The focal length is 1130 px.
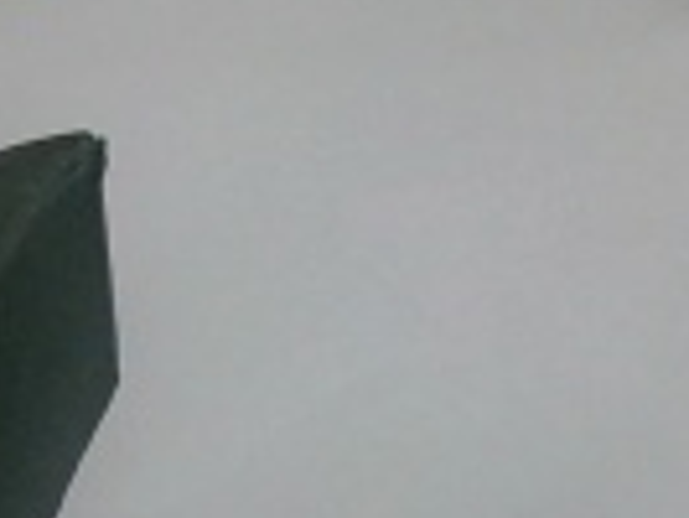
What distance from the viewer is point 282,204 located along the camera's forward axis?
1.098ft

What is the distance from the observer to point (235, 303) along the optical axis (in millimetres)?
302

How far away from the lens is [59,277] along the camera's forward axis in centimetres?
9.3

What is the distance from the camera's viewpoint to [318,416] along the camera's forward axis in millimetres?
274

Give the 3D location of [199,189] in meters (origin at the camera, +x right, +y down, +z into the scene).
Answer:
(-0.042, -0.021, 0.339)

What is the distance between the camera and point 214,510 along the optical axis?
252 millimetres

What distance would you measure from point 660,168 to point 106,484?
0.658 ft

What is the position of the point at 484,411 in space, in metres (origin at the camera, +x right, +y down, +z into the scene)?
(0.035, 0.038, 0.276)

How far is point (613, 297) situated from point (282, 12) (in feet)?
0.595

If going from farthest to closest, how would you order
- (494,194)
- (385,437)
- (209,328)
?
(494,194) → (209,328) → (385,437)

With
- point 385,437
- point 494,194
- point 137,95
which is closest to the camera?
point 385,437

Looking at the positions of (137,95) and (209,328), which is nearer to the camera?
(209,328)

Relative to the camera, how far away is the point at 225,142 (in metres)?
0.358

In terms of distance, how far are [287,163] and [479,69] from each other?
88 mm

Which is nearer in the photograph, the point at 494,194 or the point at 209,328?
the point at 209,328

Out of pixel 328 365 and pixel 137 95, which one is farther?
pixel 137 95

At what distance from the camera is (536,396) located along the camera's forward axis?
11.03 inches

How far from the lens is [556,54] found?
1.330 feet

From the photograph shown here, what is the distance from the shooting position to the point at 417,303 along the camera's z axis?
0.998 feet

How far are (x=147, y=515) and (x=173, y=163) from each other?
0.131 m

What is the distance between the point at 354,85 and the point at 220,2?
2.91 inches

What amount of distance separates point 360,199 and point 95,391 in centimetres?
24.1

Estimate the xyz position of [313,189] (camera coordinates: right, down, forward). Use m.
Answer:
(-0.009, -0.021, 0.341)
